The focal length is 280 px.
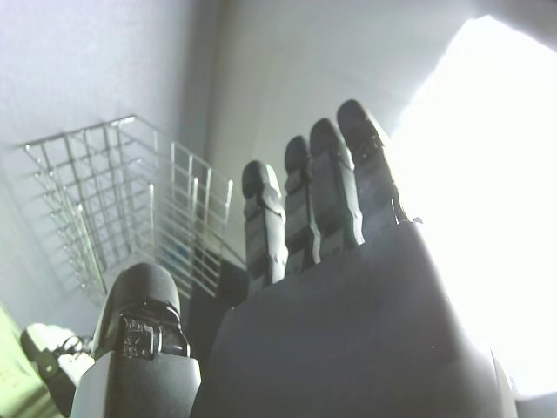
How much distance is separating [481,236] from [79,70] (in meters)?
0.503

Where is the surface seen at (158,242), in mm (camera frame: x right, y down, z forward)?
(-226, 43, 470)

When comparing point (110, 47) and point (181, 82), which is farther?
point (181, 82)

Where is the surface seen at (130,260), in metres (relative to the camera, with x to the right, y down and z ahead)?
(-0.251, 0.067, 0.431)

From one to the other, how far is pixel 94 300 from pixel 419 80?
1.761 ft

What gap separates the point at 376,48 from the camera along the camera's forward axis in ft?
1.116

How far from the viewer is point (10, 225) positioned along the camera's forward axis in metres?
0.265

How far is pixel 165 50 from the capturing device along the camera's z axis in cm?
32.0

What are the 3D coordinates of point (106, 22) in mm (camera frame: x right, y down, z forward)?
(-169, -176, 249)

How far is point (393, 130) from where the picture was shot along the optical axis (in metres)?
0.374

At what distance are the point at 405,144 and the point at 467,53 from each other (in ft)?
0.382

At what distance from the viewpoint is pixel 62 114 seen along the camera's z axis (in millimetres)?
257

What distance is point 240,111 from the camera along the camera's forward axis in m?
0.447

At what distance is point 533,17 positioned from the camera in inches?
10.79

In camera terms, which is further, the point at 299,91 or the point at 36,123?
the point at 299,91

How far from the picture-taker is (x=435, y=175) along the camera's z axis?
0.379m

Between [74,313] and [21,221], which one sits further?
[74,313]

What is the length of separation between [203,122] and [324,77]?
200 millimetres

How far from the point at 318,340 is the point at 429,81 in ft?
1.183

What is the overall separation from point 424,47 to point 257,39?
21.5 centimetres

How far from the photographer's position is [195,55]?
0.365m
